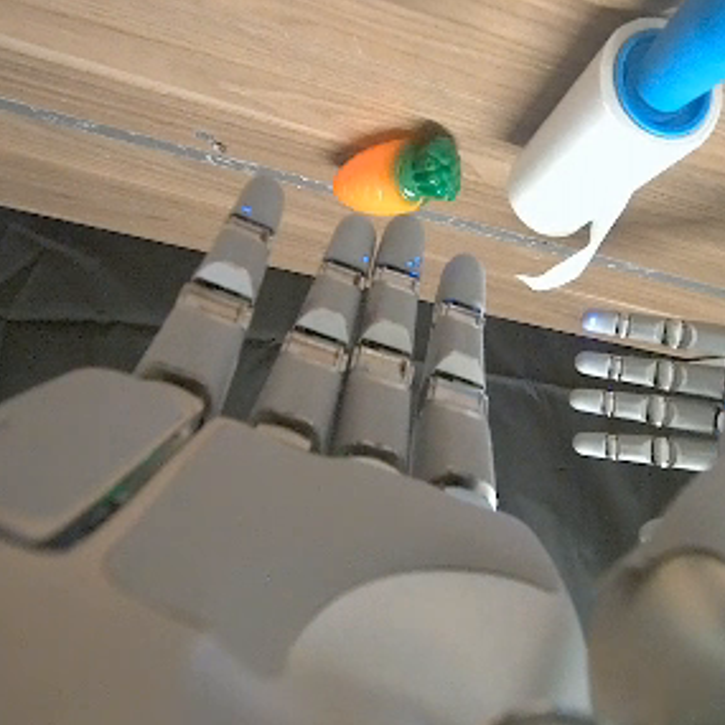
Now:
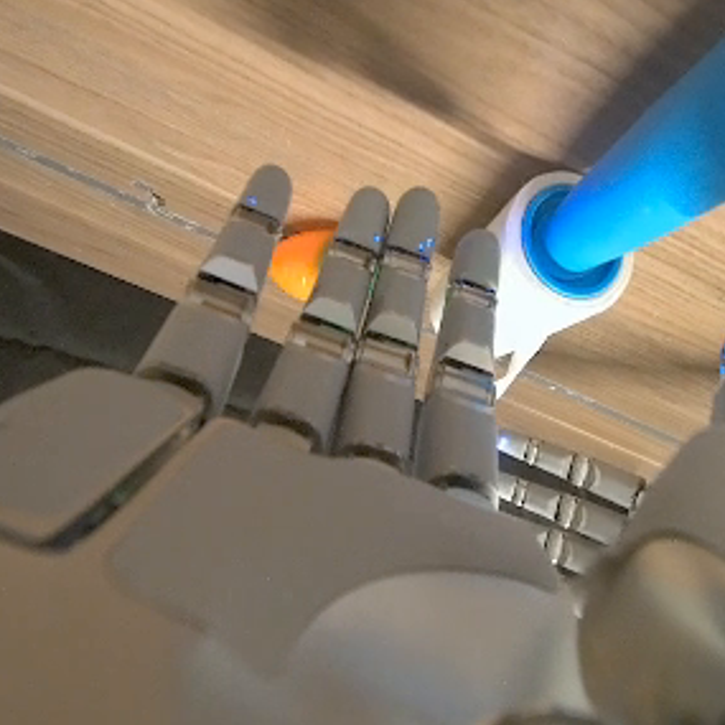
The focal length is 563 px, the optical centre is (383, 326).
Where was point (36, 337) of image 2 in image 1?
[105, 314]
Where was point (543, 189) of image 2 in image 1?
[630, 36]
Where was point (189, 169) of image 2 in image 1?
[254, 104]
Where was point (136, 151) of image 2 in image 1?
[200, 96]
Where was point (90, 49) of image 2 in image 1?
out of view
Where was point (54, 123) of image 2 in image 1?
[119, 85]
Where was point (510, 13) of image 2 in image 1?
out of view
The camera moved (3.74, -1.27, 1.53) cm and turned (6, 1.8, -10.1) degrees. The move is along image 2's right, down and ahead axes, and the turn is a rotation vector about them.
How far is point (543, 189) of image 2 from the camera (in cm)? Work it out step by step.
Same point in image 1: (630, 36)
Lens distortion: small, but non-square pixels can throw off triangulation
Estimated depth ≈ 19.4 cm
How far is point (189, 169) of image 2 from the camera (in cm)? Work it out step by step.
Same point in image 1: (254, 104)
Lens distortion: small, but non-square pixels can throw off triangulation
Estimated depth ≈ 27.5 cm
